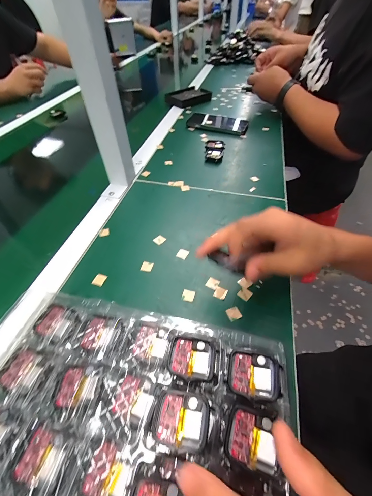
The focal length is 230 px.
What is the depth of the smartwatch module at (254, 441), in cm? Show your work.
Endpoints: (249, 409), (249, 470)
Actual size ≈ 4.6 cm
Size in pixels = 470 - 409 = 61 px
Depth = focal length · actual size / size in pixels = 230 · 4.6 / 61 = 17.3 cm
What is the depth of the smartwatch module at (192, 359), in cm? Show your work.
Endpoints: (168, 361), (214, 361)
Actual size ≈ 4.3 cm
Size in pixels = 214 - 168 = 46 px
Depth = focal length · actual size / size in pixels = 230 · 4.3 / 46 = 21.5 cm
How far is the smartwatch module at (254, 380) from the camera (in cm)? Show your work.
Endpoints: (227, 378), (279, 378)
Actual size ≈ 4.6 cm
Size in pixels = 279 - 227 = 52 px
Depth = focal length · actual size / size in pixels = 230 · 4.6 / 52 = 20.3 cm
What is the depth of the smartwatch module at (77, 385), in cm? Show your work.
Endpoints: (57, 389), (100, 389)
Actual size ≈ 3.8 cm
Size in pixels = 100 - 57 = 43 px
Depth = focal length · actual size / size in pixels = 230 · 3.8 / 43 = 20.3 cm
